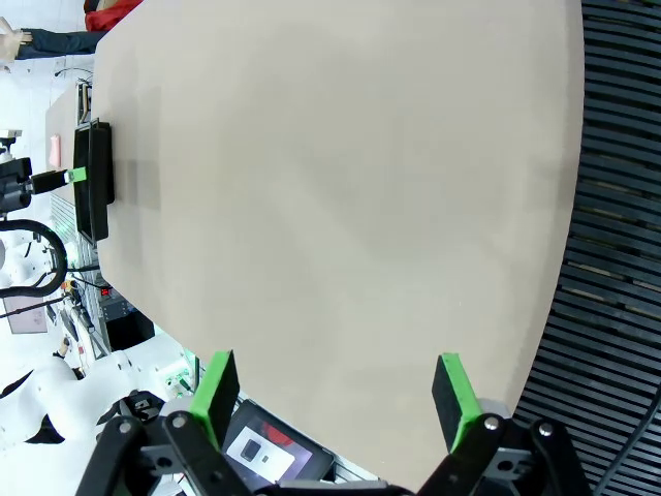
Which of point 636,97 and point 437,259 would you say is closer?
point 636,97

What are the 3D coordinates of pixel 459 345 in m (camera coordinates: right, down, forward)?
(0.092, 0.065, 0.258)

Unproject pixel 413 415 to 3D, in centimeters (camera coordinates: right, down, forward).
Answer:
(6.8, 13.6, 29.7)

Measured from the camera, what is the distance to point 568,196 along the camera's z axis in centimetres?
19.1

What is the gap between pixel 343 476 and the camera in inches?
23.47

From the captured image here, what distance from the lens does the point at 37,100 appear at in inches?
87.22

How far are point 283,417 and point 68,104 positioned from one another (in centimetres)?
184.8

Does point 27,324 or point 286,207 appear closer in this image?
point 286,207

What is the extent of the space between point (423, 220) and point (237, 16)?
298 mm

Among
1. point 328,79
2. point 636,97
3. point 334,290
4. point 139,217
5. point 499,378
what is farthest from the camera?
point 139,217

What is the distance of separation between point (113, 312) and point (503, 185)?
204.1 cm

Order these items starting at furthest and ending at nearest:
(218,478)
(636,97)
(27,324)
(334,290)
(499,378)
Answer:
(27,324) → (334,290) → (499,378) → (636,97) → (218,478)

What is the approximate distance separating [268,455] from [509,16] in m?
0.714

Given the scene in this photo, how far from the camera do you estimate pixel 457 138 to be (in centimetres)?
22.8

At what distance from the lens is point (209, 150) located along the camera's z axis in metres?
0.403

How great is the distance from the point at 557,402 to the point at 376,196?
19.6 centimetres

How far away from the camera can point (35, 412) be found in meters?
0.552

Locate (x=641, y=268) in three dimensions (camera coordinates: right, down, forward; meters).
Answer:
(0.169, 0.006, 0.155)

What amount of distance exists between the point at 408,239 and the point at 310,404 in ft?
0.723

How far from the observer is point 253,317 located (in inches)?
16.18

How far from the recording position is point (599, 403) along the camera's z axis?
0.179 m

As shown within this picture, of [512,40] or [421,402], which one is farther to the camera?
[421,402]

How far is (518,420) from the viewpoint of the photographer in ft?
0.715
